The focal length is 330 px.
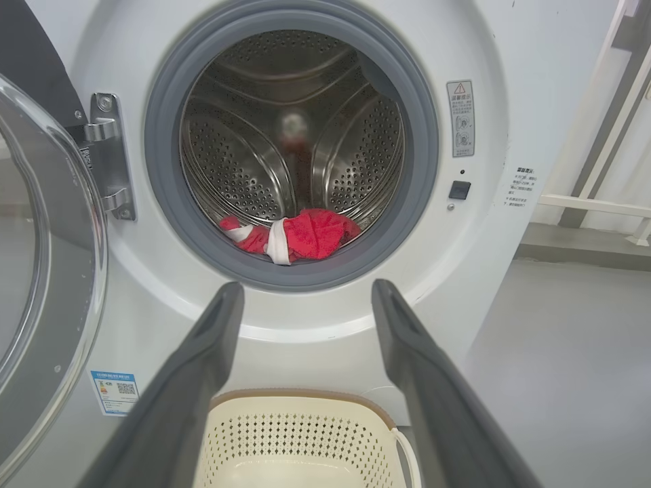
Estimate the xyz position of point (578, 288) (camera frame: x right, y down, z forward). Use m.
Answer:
(0.853, 0.150, 1.148)

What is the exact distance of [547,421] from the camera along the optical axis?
684 millimetres

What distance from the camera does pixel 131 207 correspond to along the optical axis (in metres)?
0.37

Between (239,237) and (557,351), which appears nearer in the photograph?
(239,237)

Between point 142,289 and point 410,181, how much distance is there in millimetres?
364

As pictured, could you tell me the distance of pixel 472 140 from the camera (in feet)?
1.23

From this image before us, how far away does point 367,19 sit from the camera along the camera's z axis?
0.994 ft

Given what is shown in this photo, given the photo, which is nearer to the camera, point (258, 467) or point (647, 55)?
point (258, 467)

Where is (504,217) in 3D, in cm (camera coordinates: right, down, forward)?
(21.6, -3.3, 40.9)

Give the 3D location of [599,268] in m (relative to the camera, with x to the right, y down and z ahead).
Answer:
(1.035, 0.093, 1.278)

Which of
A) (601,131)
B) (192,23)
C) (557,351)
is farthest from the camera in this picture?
(601,131)

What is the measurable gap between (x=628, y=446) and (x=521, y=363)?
0.23 meters

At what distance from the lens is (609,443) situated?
25.61 inches

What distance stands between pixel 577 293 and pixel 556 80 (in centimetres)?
103.9

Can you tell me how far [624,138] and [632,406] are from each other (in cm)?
96.4

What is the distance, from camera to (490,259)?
437mm

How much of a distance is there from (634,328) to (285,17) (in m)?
1.25

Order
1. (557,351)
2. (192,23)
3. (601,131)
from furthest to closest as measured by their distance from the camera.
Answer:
(601,131) > (557,351) > (192,23)

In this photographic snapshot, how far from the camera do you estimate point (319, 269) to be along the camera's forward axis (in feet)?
1.51

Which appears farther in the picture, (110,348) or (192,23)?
(110,348)

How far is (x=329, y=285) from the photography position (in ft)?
1.50

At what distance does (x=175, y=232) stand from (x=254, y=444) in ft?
1.23

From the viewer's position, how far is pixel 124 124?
0.33 metres
